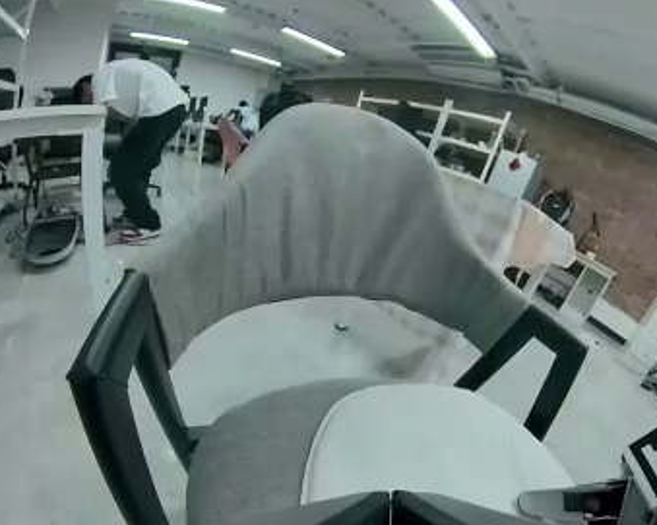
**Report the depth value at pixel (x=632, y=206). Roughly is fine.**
The camera sees pixel (x=632, y=206) at a depth of 2.58 meters.

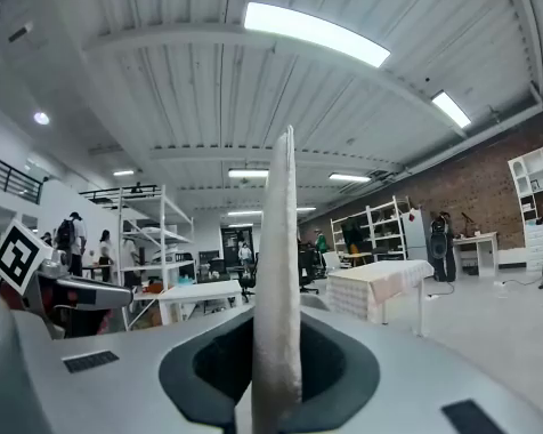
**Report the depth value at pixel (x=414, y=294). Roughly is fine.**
The camera sees pixel (x=414, y=294) at a depth of 2.37 meters.

